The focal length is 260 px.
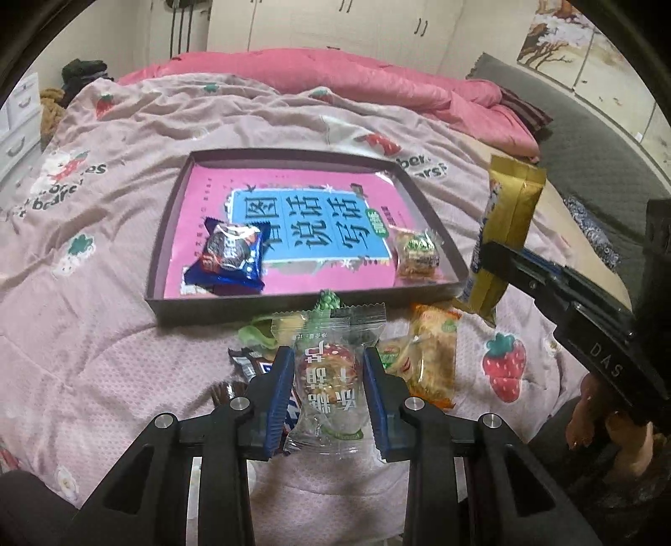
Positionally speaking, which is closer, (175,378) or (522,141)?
(175,378)

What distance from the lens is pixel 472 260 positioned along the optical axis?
0.148 metres

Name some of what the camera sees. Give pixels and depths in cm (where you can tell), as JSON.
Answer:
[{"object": "blue biscuit packet", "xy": [231, 256], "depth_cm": 19.9}, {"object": "clear-wrapped round pastry", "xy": [329, 380]}, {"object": "clear-wrapped cake", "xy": [417, 254]}, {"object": "chocolate bar", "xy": [252, 366], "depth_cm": 17.1}, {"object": "dark shallow tray", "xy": [445, 240], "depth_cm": 28.3}, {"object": "orange packet", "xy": [432, 357], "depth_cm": 19.3}]

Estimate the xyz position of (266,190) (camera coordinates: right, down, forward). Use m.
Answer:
(-0.078, -0.118, 0.292)

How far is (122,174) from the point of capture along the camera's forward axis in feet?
0.789

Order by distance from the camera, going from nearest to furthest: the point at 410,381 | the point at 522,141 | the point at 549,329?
1. the point at 410,381
2. the point at 549,329
3. the point at 522,141

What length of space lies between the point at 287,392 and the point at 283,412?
0.011m

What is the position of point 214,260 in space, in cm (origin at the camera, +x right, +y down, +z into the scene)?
(-9.3, -2.2, 19.3)

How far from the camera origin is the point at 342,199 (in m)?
0.314

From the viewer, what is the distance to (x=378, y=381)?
9.2 cm

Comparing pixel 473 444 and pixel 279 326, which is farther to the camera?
pixel 279 326

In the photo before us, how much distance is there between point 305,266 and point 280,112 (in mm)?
349

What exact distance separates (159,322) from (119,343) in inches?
1.57

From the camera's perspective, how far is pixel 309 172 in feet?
1.094

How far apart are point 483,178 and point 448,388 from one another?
47.4 cm

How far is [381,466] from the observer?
0.504ft

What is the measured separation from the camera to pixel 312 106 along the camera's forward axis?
1.536 feet

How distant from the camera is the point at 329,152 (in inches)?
12.93
